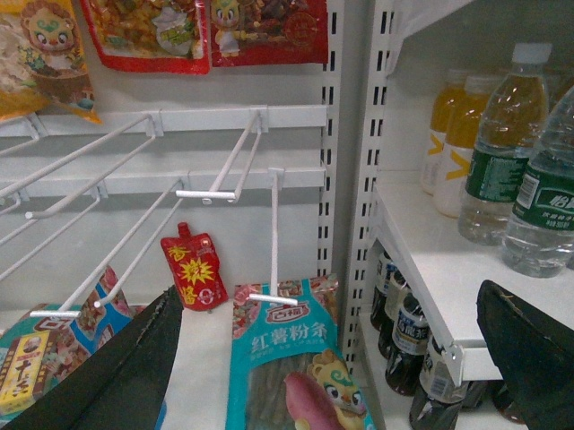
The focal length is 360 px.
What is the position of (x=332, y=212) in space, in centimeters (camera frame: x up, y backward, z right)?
(1.7, -64.7, 6.5)

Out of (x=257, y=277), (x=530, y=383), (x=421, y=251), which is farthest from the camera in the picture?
(x=257, y=277)

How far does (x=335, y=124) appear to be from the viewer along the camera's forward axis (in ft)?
1.853

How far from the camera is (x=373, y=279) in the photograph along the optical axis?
2.350 ft

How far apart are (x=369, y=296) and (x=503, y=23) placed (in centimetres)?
50.7

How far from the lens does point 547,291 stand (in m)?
0.362

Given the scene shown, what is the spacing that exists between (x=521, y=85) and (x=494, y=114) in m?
0.034

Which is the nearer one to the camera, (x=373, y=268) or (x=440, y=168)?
(x=440, y=168)

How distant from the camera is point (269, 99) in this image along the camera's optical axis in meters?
0.522

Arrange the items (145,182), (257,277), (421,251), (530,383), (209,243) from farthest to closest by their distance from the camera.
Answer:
(257,277)
(209,243)
(145,182)
(421,251)
(530,383)

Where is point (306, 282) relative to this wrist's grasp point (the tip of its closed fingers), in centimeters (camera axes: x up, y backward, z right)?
(-9.2, -59.1, 1.1)

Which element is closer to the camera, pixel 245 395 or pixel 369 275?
pixel 245 395

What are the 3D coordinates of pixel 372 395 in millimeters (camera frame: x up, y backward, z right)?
(-295, -612, 130)

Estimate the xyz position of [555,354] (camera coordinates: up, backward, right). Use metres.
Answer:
(-0.028, -0.075, 0.054)

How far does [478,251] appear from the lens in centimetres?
42.6

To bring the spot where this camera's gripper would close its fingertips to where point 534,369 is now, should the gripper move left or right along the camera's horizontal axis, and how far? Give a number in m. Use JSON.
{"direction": "right", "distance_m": 0.045}

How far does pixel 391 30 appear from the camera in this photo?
492 millimetres

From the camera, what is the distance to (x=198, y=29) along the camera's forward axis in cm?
43.3

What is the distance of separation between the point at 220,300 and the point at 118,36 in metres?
0.456

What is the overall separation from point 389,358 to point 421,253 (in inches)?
10.08

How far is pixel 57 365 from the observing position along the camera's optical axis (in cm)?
36.9

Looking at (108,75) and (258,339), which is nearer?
(108,75)

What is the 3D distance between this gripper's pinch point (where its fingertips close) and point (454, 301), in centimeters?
29.7

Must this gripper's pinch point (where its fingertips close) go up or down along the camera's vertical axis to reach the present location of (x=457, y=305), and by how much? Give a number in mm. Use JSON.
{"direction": "down", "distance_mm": 58}

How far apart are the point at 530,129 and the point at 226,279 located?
0.532 m

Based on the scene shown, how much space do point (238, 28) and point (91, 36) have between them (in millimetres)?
196

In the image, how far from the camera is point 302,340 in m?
0.556
